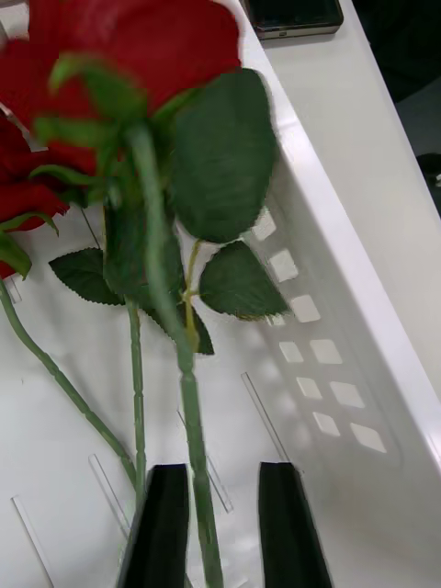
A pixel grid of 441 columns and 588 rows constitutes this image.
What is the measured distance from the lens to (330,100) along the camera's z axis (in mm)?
290

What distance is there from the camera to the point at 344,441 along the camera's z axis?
21.3 centimetres

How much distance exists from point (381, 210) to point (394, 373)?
17.9 cm

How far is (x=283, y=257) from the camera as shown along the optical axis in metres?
0.19

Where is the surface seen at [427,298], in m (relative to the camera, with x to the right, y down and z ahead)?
(0.169, 0.002, 0.285)

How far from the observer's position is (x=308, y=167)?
159mm

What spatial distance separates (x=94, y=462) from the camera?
8.54 inches

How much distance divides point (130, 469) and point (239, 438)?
70 millimetres

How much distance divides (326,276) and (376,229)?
146 mm

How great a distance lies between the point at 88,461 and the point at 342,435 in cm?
15.3

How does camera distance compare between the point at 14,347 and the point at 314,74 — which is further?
the point at 314,74

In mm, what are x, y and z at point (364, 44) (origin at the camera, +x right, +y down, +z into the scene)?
(127, -214, 305)

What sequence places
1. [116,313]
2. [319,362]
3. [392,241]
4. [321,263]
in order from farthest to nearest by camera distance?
1. [392,241]
2. [116,313]
3. [319,362]
4. [321,263]

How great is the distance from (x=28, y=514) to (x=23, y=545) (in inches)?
0.64

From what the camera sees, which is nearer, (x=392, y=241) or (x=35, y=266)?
(x=35, y=266)

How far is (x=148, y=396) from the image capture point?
8.96 inches

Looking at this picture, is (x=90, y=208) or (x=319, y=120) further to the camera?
(x=319, y=120)

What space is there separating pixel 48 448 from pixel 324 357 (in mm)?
170

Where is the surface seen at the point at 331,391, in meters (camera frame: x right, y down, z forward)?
(0.066, 0.055, 0.206)

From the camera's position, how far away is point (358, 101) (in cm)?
29.5

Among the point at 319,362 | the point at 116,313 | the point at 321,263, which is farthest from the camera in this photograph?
the point at 116,313

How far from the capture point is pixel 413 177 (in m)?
0.30

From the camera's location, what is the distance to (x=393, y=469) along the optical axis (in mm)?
181
